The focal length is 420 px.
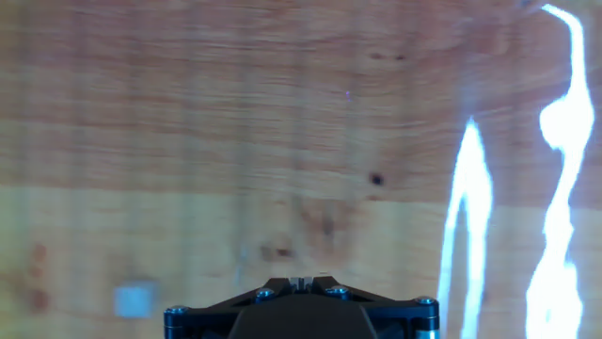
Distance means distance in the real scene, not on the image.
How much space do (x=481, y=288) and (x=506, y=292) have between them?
0.019 m

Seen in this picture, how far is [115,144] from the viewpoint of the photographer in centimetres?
31.2

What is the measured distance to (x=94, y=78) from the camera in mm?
311

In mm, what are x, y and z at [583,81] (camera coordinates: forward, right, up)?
(307, 202, 68)

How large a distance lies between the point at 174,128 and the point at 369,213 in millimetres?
156

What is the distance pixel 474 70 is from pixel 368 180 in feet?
0.361

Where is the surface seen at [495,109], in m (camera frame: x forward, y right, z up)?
(0.309, 0.138, 0.048)

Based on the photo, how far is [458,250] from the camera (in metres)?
0.312

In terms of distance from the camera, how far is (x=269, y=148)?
1.022 ft

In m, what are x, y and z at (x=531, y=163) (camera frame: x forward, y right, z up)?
(0.309, 0.165, 0.009)

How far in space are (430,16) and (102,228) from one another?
0.285 m

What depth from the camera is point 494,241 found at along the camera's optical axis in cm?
31.1

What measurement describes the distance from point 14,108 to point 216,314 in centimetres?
28.3

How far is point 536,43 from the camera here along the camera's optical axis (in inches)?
12.09

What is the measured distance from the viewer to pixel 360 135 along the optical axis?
31.1cm

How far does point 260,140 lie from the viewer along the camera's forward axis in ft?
1.022

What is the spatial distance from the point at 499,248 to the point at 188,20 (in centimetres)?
28.1

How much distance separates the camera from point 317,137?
31.1 cm
